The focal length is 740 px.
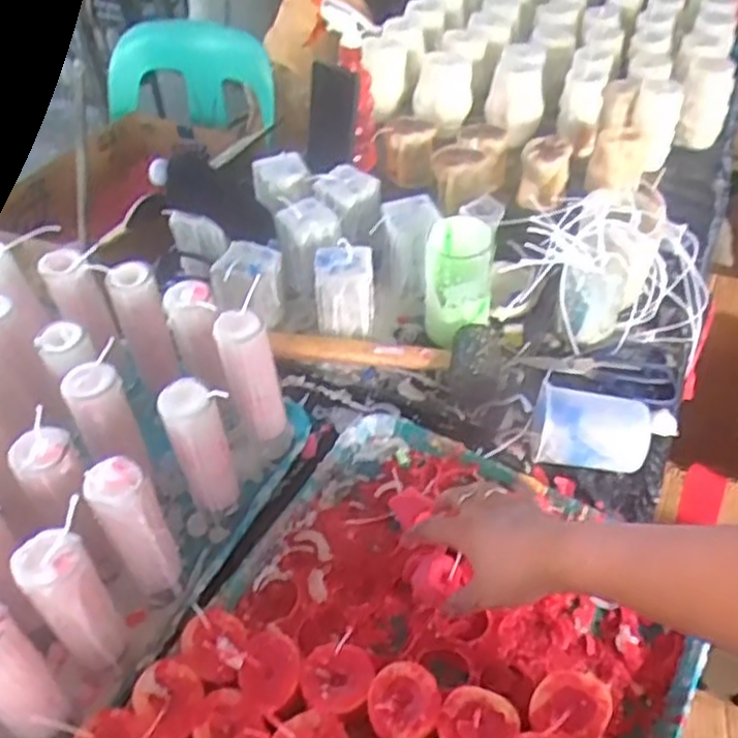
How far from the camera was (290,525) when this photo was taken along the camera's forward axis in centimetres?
65.1

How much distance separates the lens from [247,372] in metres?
0.619

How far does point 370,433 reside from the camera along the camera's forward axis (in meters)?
0.714

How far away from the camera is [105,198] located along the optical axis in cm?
134.8

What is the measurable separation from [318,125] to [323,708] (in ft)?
2.437

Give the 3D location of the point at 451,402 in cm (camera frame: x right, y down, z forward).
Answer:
(8.6, 3.5, 76.8)

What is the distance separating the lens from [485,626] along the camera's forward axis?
1.938 feet

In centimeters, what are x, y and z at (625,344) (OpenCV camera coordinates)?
(28.2, -2.7, 81.1)

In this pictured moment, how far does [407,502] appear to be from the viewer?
2.110 feet

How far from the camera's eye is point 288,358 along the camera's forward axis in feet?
2.526

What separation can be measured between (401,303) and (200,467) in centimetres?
37.7

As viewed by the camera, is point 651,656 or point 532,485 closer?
point 651,656

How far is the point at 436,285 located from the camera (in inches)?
29.57

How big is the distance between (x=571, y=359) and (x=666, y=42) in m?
0.508

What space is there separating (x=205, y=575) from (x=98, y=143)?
0.941m

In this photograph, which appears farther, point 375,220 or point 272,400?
point 375,220

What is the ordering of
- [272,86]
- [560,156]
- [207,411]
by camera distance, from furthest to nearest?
[272,86], [560,156], [207,411]

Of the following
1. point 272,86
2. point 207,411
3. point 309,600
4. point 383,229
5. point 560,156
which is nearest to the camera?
point 207,411

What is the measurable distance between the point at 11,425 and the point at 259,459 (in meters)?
0.218

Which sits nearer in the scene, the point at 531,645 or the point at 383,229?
the point at 531,645

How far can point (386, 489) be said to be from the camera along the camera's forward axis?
2.225 feet

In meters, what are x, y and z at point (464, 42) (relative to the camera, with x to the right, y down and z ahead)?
(0.139, -0.475, 1.075)

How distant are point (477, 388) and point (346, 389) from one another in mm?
135
